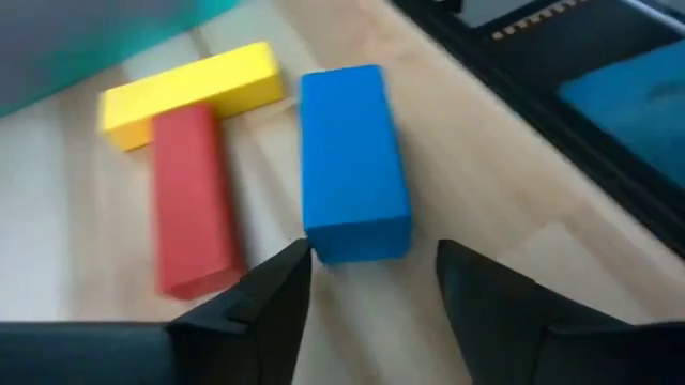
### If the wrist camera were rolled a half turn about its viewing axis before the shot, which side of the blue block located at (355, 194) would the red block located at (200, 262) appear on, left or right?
right

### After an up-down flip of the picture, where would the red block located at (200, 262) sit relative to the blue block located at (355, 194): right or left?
left

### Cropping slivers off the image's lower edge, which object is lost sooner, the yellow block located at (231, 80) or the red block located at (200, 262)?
the red block

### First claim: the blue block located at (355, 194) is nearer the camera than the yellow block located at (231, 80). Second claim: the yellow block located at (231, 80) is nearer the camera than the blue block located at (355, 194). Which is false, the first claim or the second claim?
the second claim

